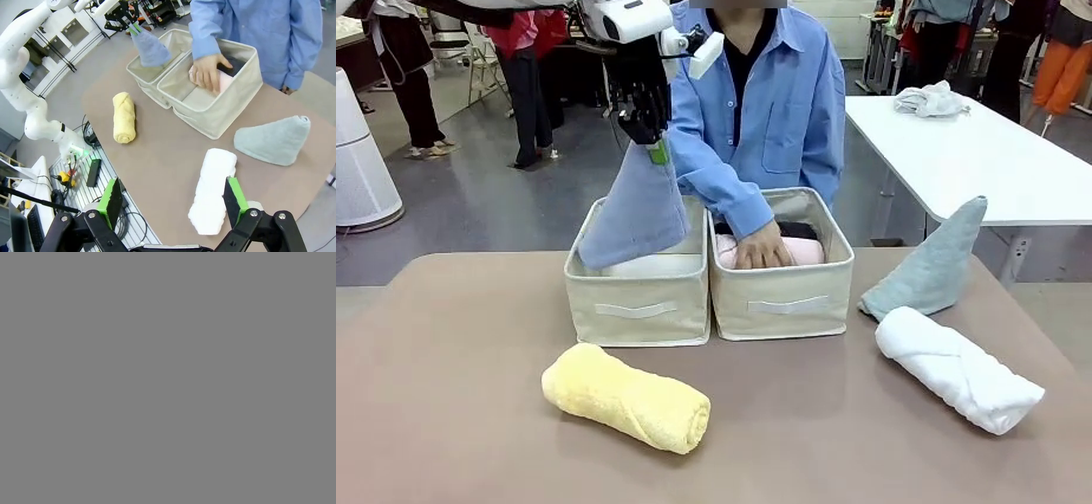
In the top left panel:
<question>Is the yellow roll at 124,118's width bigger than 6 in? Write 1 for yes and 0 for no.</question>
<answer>0</answer>
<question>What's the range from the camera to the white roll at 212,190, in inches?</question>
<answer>17.1 in.</answer>
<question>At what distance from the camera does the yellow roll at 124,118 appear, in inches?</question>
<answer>27.5 in.</answer>
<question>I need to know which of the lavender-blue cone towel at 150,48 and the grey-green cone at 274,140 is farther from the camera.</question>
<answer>The lavender-blue cone towel.</answer>
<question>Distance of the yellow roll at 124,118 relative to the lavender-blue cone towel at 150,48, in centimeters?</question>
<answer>27.2 cm.</answer>
